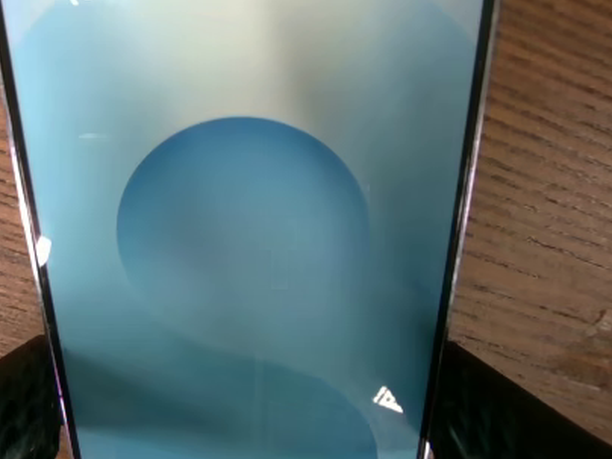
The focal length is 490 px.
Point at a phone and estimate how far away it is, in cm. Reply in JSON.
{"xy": [243, 58], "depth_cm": 6.8}
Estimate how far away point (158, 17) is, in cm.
6.6
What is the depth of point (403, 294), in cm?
8.2
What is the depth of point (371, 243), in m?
0.079
